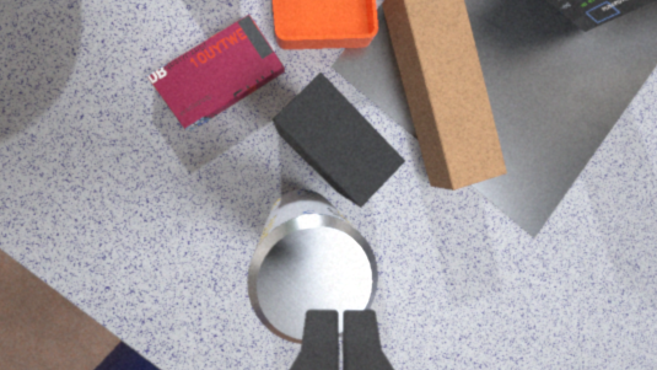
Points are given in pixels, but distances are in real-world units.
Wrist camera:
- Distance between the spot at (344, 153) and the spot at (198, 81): 0.131 m
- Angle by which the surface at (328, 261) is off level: 0 deg
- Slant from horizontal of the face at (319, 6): 0 deg
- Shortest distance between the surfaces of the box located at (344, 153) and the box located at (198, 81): 0.030 m
